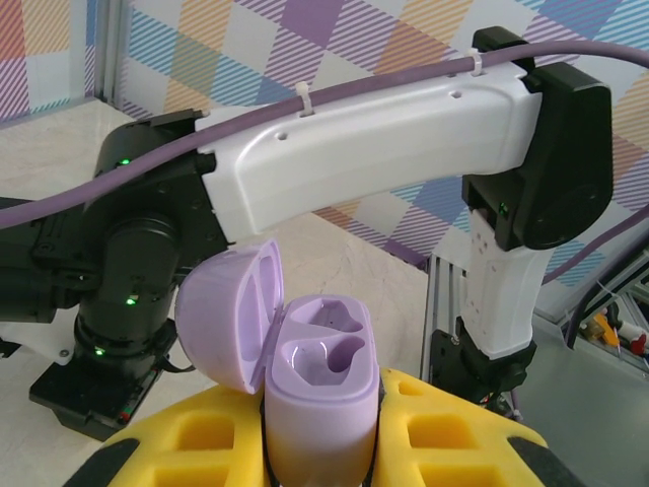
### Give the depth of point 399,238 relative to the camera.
81.2 centimeters

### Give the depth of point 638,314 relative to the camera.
94.2 centimeters

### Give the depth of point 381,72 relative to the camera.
66.1 centimeters

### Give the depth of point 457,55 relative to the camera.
61.9 centimeters

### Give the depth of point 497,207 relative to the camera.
27.7 centimeters

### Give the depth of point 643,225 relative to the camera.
67.0 centimeters

